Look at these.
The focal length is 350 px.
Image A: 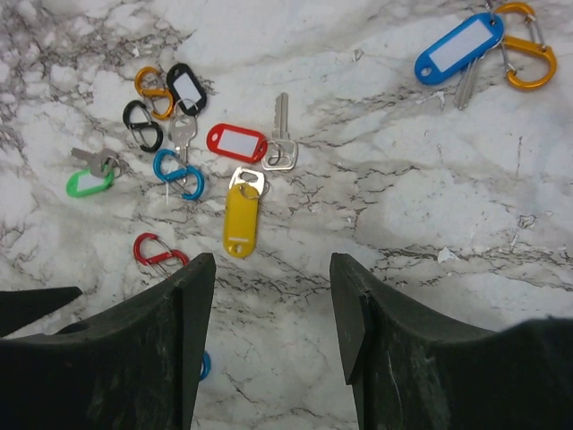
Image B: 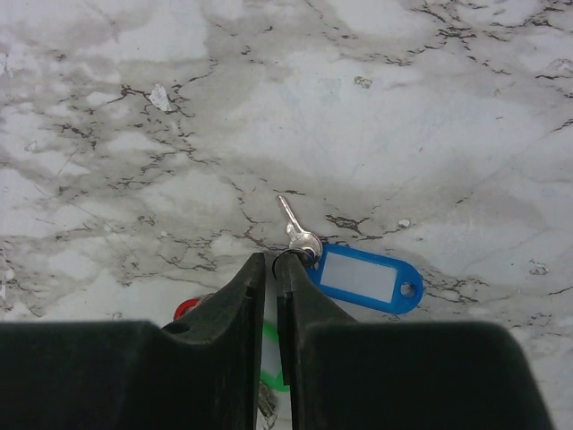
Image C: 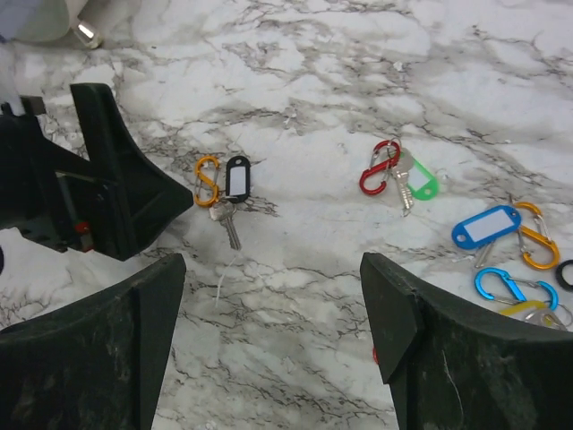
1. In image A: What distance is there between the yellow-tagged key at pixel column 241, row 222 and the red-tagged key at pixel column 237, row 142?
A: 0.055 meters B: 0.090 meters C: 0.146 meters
A
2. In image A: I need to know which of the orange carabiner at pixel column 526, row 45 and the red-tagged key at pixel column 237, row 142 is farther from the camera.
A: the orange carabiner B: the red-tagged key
B
